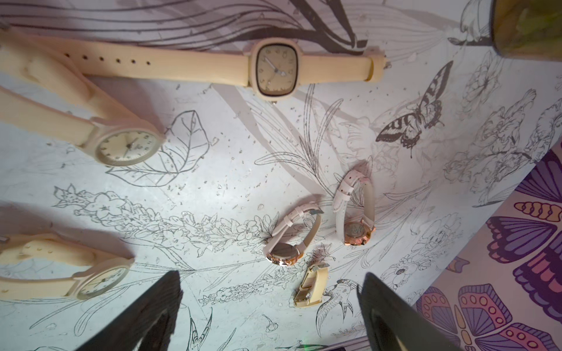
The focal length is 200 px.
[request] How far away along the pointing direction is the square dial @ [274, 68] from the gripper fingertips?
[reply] The square dial @ [274, 68] lies ahead of the gripper tips, along the gripper axis, by 7.7 cm.
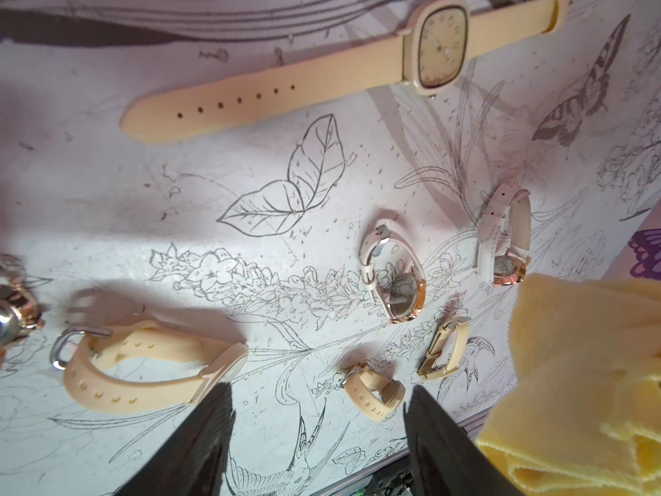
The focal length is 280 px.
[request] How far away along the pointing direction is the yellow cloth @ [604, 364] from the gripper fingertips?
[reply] The yellow cloth @ [604, 364] lies ahead of the gripper tips, along the gripper axis, by 1.5 cm.
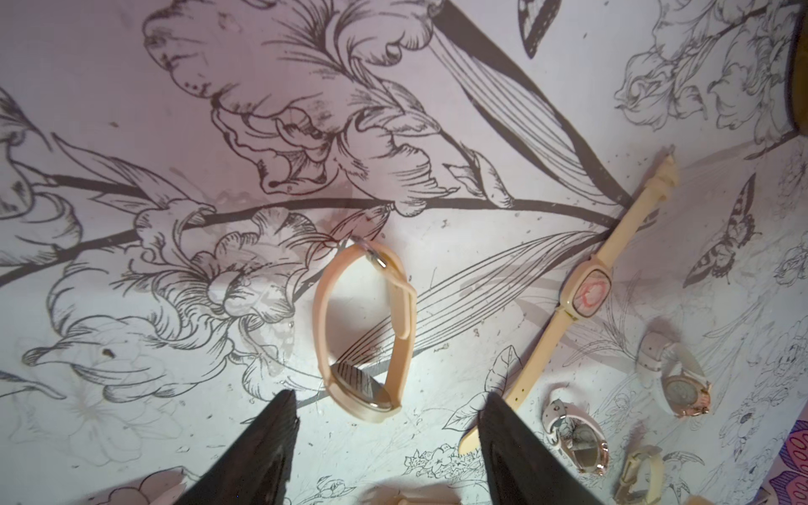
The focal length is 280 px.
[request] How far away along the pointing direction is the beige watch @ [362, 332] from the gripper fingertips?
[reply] The beige watch @ [362, 332] lies ahead of the gripper tips, along the gripper axis, by 4.8 cm.
